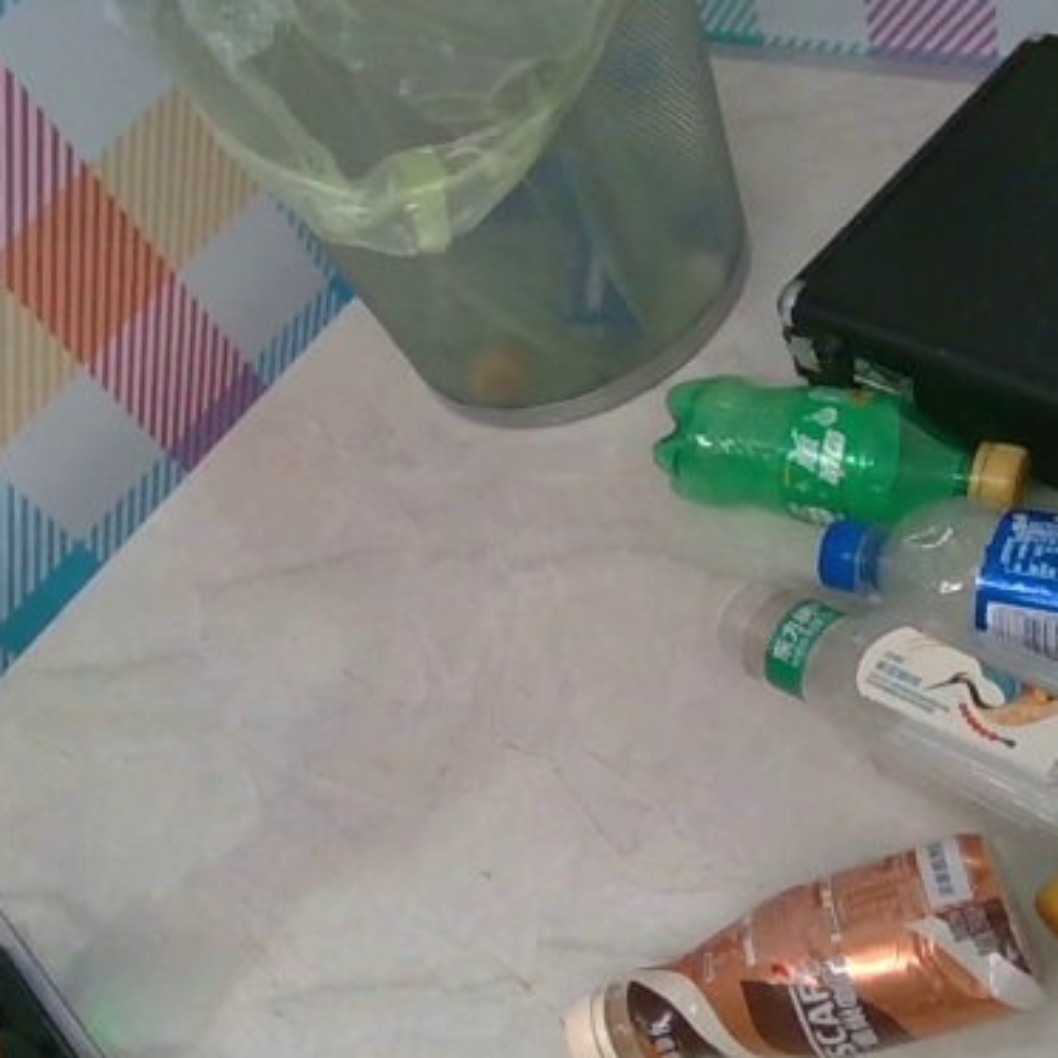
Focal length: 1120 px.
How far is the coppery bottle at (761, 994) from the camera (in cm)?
39.2
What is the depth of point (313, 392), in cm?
73.5
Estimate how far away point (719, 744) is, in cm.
48.0
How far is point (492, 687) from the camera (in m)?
0.545
